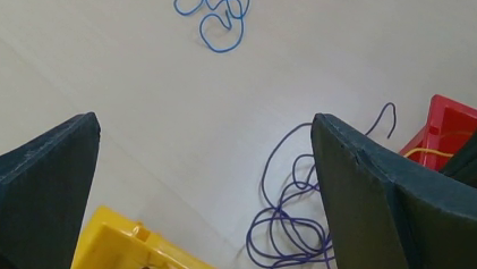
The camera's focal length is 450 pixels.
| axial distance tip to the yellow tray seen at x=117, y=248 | 1.8 cm |
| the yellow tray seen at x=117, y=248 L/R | Left |
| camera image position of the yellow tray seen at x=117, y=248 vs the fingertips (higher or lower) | Lower |
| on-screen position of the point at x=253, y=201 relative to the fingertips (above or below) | Below |
